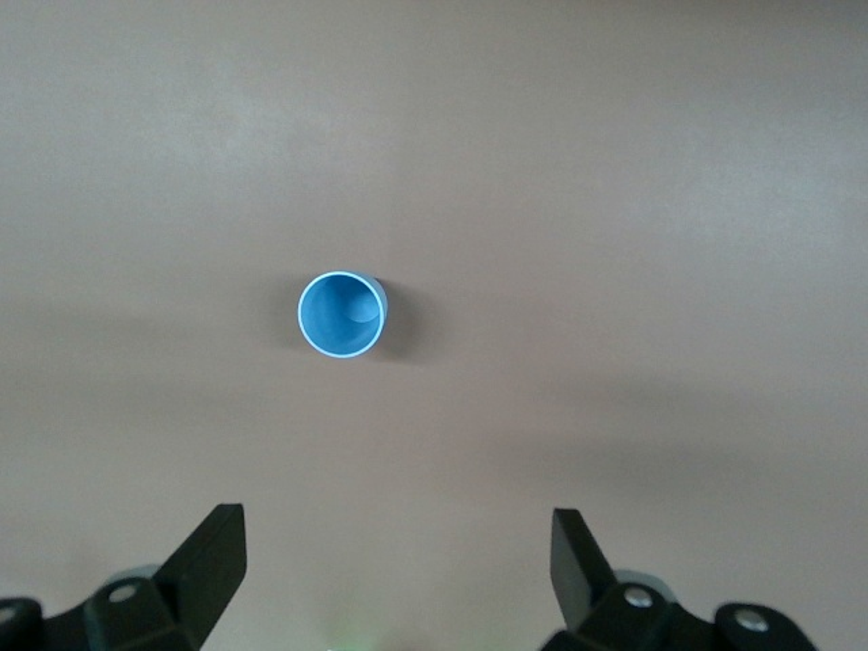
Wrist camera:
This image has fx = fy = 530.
### Along the direction of approach, how far does the cup near 342,305 lie ahead of the tips? [mm] Digits only.
417

### From the camera's perspective on the wrist, up or down to point at the cup near 342,305?
up

### How much do the fingers need to go left or right to get in line with the cup near 342,305? [mm] Digits only. Use signs: + is right.
-89

